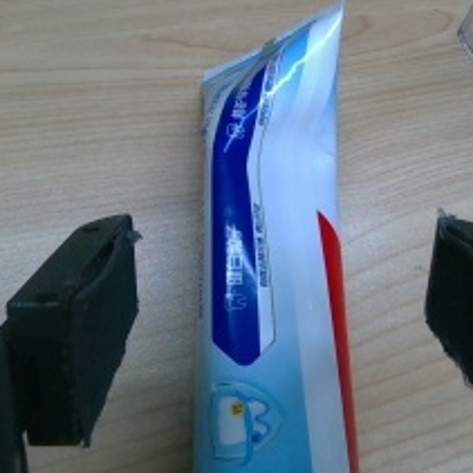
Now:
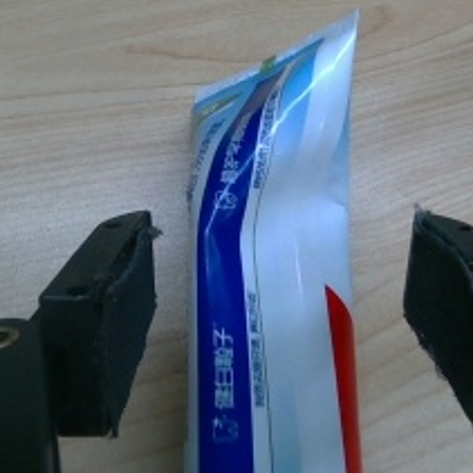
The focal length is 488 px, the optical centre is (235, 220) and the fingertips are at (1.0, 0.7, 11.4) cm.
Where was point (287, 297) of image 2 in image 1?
[286, 214]
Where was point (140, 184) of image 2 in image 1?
[155, 143]
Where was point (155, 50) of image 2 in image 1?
[170, 39]
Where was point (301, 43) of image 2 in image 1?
[296, 26]
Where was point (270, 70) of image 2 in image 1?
[270, 48]
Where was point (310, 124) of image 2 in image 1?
[305, 82]
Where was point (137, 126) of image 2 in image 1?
[153, 97]
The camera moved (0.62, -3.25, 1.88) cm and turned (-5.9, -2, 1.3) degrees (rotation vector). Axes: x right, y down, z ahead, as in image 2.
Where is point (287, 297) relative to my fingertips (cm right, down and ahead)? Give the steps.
In image 1: (286, 214)
Lens distortion: small
With the camera's turn undone = (286, 214) rotated by (5.9, 2, -1.3) degrees = (303, 162)
Disparity in y = 162 - 297 = -135 px
Pixels from centre = 162 - 220 = -58 px
Depth = (focal length · move down - pixels from centre · move ahead) / disparity = (488 · (-3.25) - (-58) · 1.88) / (-135) = (-1586 - (-109.04)) / (-135) = -1476.96 / (-135) = 10.9 cm
Right of the camera = (x - centre x) · depth / focal length = (287 - 235) · 10.9 / 488 = 1.2 cm
Down from the camera = (y - centre y) · depth / focal length = (297 - 220) · 10.9 / 488 = 1.7 cm
From the fingertips = (right, down, depth) - fingertips = (1.2, 1.7, 10.9) - (1.0, 0.7, 11.4) = (0.2, 1.0, -0.5) cm
Would closing now pinch that exact spot? yes
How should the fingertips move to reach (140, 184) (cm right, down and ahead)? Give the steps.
In image 1: (155, 143)
Lens distortion: small
With the camera's turn undone = (155, 143) rotated by (5.9, 2, -1.3) degrees = (169, 93)
Disparity in y = 93 - 184 = -91 px
Pixels from centre = 93 - 220 = -127 px
Depth = (focal length · move down - pixels from centre · move ahead) / disparity = (488 · (-3.25) - (-127) · 1.88) / (-91) = (-1586 - (-238.76)) / (-91) = -1347.24 / (-91) = 14.8 cm
Right of the camera = (x - centre x) · depth / focal length = (140 - 235) · 14.8 / 488 = -2.9 cm
Down from the camera = (y - centre y) · depth / focal length = (184 - 220) · 14.8 / 488 = -1.1 cm
From the fingertips = (right, down, depth) - fingertips = (-2.9, -1.1, 14.8) - (1.0, 0.7, 11.4) = (-3.9, -1.8, 3.4) cm
Would closing now pinch that exact spot? no
